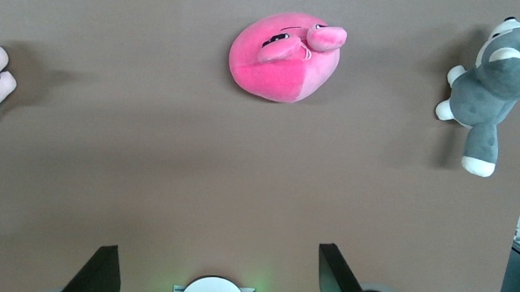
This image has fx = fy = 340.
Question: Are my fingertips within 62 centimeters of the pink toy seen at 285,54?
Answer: yes

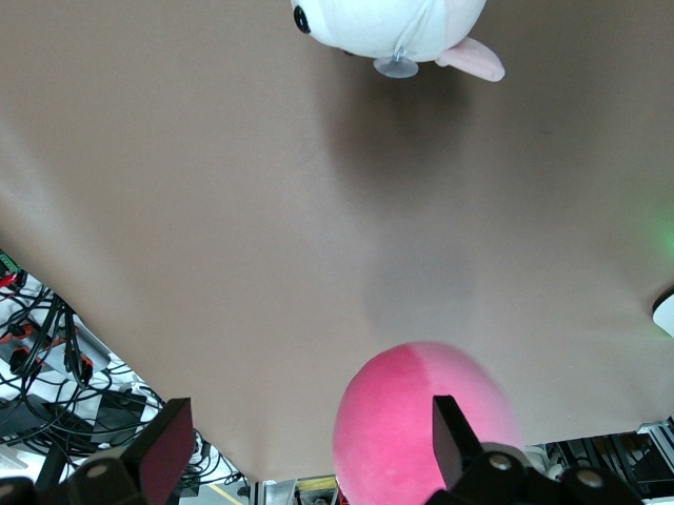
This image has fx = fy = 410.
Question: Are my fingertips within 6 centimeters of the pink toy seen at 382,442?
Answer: no

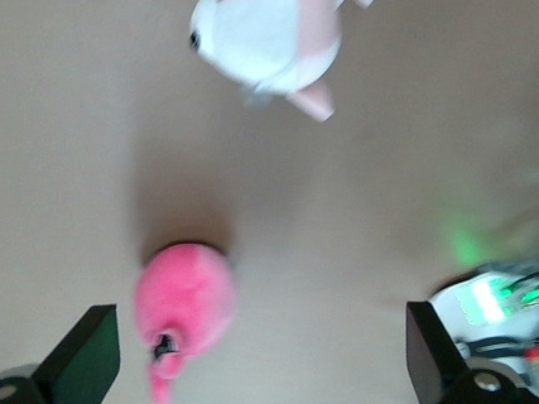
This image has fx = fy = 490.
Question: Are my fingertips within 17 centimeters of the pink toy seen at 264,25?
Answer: no

